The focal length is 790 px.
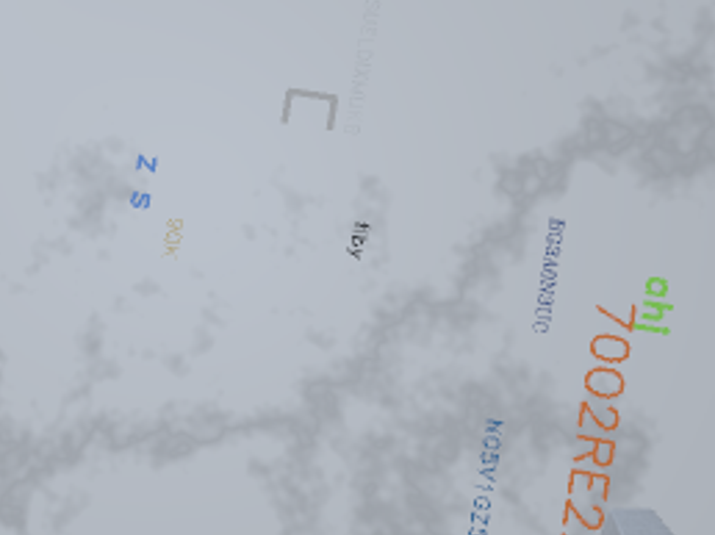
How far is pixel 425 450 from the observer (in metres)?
0.20

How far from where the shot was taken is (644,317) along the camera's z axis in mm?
200

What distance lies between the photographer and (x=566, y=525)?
0.658 feet

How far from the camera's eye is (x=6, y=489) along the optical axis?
190mm
